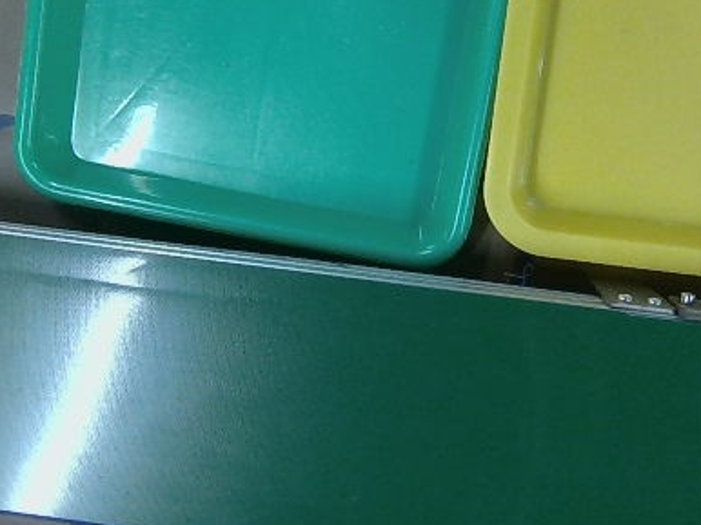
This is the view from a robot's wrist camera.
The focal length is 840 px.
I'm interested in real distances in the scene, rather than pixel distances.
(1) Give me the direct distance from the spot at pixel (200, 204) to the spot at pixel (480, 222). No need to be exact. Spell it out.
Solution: Sixteen centimetres.
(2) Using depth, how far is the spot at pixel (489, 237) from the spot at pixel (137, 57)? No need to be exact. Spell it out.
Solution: Twenty-two centimetres.
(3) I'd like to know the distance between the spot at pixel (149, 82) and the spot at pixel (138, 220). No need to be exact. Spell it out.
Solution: Eight centimetres.
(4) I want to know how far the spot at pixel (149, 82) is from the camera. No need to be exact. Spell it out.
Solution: Forty-nine centimetres.
